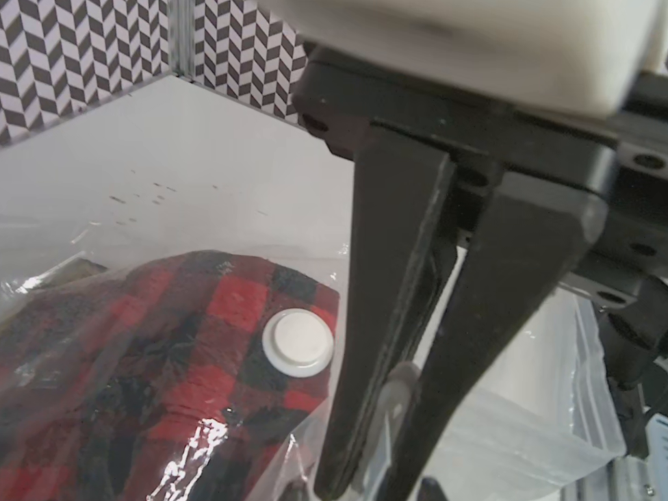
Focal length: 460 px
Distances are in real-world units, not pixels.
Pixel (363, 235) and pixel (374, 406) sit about 1.5 inches from each other.
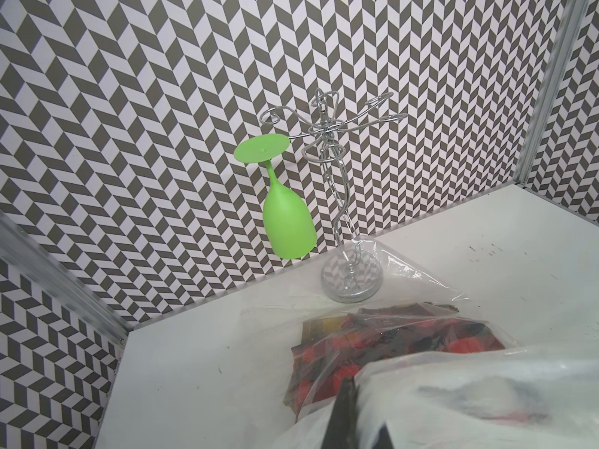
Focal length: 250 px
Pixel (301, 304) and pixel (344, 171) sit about 11.4 inches from each other.
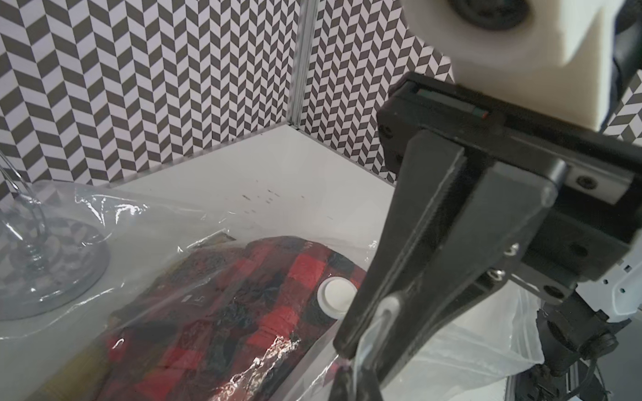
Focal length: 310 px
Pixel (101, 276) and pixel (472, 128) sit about 19.3 inches from each other.
